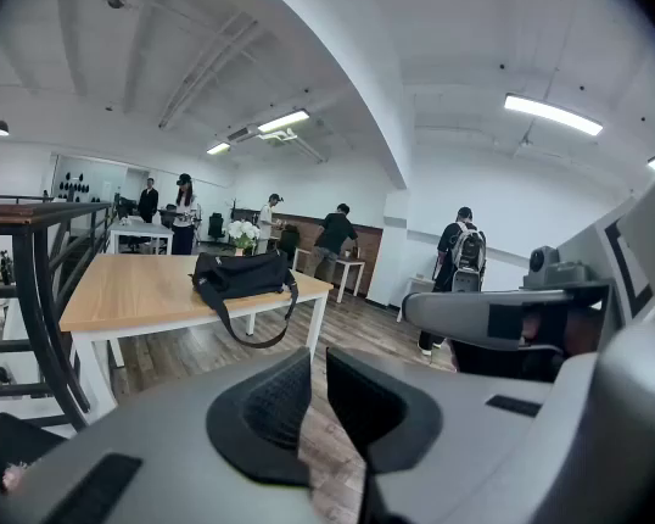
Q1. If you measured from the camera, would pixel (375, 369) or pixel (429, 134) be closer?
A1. pixel (375, 369)

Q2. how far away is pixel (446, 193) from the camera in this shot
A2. ~2.66 m

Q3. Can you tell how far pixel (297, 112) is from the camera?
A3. ~2.36 m

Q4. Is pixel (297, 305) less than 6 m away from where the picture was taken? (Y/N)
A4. Y

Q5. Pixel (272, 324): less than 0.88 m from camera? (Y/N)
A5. N

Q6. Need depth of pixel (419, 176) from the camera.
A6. ~2.85 m

